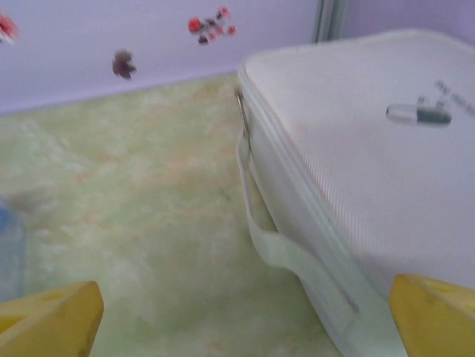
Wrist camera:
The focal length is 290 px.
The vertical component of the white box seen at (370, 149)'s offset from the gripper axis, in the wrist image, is 0.016m up.
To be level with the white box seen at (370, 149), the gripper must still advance 0.095m.
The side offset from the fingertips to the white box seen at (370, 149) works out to 0.076m right.
